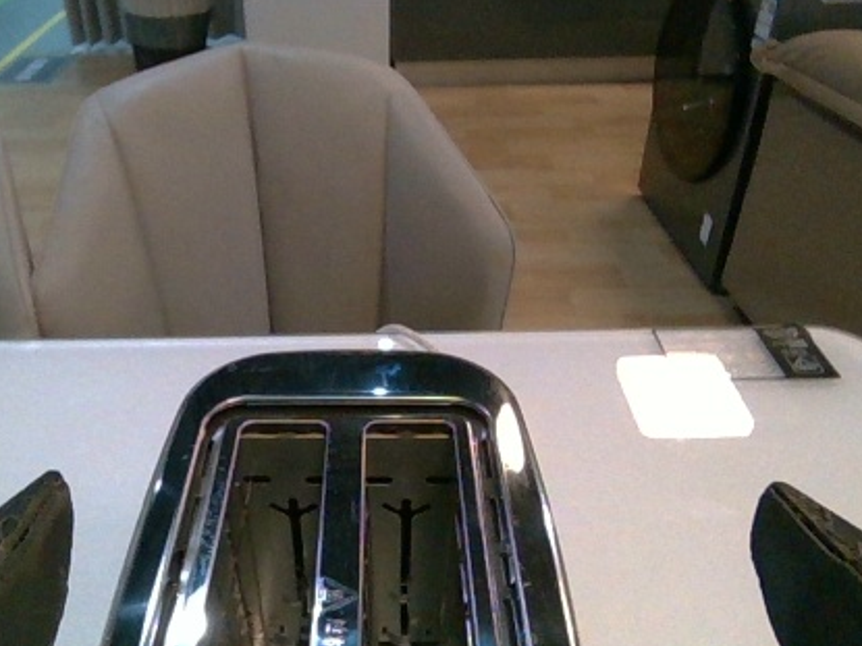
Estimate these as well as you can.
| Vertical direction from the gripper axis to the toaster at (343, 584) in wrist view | Down |
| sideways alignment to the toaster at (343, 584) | 8 millimeters left |
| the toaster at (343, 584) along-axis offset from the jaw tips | 120 millimeters |
